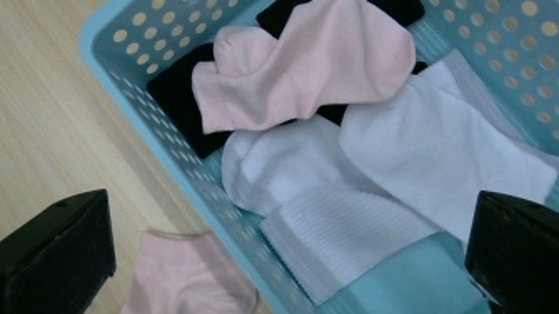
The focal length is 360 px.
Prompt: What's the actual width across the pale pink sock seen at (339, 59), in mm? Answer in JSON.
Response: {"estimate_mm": 62}

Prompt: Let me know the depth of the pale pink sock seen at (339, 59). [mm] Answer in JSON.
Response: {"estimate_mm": 229}

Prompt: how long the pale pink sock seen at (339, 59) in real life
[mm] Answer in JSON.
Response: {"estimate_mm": 144}

